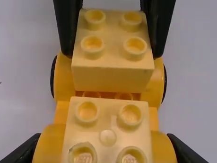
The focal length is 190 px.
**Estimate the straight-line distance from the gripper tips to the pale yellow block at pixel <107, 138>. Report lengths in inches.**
1.3 inches

